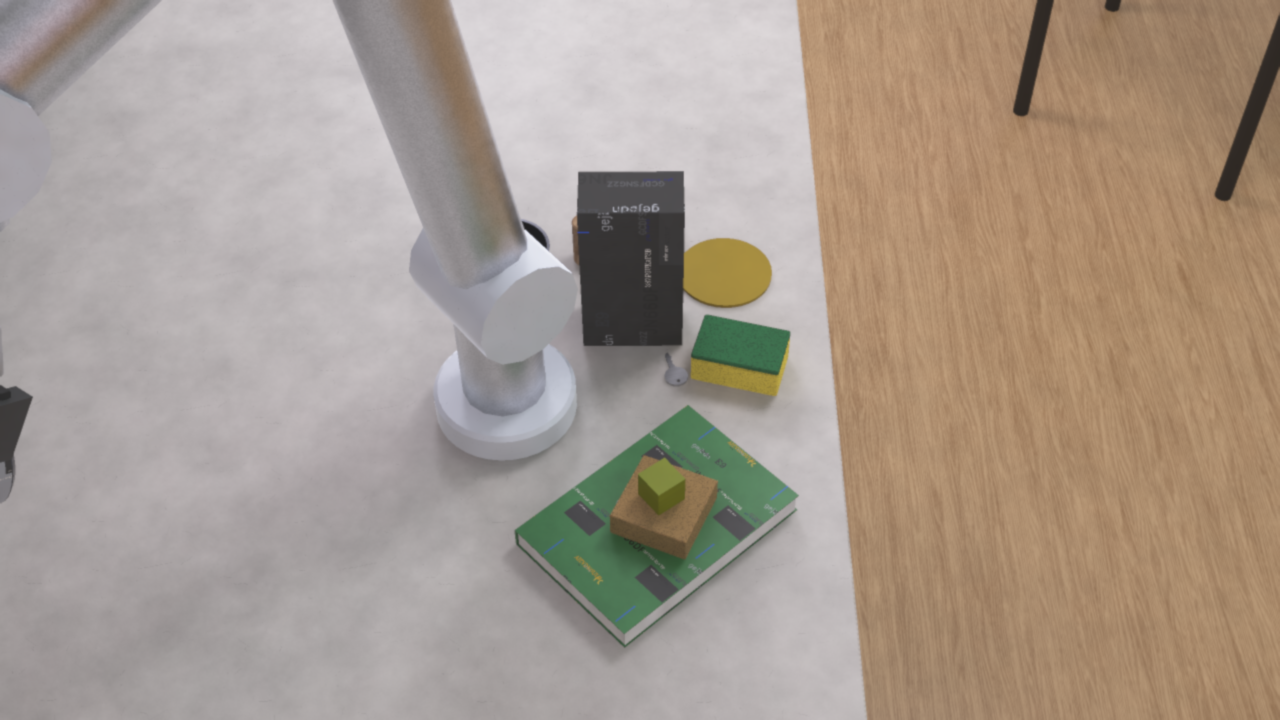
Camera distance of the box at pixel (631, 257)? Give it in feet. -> 4.9
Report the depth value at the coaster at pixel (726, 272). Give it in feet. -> 5.4
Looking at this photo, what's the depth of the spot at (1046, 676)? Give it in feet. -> 6.8
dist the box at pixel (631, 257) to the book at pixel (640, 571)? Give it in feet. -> 1.0
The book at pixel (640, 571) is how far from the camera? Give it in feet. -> 4.5
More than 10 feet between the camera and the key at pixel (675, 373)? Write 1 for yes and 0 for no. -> 0
